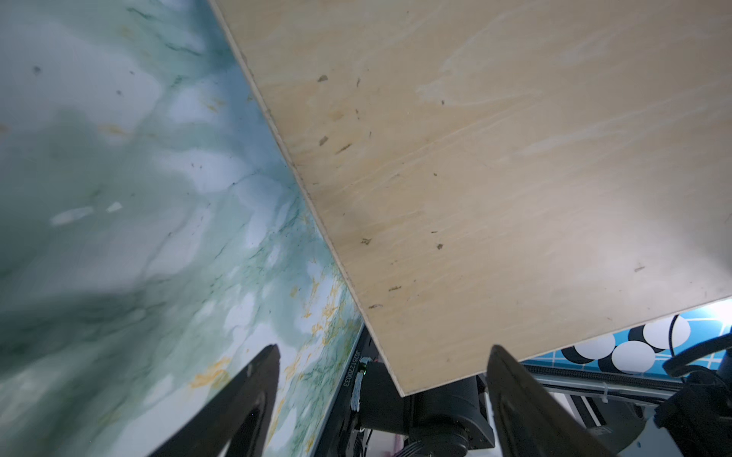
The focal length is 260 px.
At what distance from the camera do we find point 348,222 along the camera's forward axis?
0.130m

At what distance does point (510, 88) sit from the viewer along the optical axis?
11.7 centimetres

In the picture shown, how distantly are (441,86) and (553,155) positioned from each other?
0.066 m

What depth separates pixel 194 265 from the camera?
0.104 m

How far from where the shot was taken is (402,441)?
252mm

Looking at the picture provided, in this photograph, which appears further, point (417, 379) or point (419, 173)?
point (417, 379)

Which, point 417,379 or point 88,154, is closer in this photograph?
point 88,154

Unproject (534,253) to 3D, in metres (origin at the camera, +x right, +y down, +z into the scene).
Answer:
(0.087, 0.020, 0.143)

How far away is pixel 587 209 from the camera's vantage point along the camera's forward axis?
0.453 ft

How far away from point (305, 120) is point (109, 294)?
87mm

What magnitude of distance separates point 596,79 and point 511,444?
0.145 meters

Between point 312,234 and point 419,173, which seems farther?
point 312,234

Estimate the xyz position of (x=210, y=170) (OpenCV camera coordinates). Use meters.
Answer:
(-0.073, -0.018, 0.111)

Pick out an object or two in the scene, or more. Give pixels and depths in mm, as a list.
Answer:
- board (494, 179): 130 mm

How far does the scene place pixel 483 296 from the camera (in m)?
0.150

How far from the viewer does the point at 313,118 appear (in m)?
0.114

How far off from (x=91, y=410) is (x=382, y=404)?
10.04 inches

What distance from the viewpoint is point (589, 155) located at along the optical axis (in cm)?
13.0
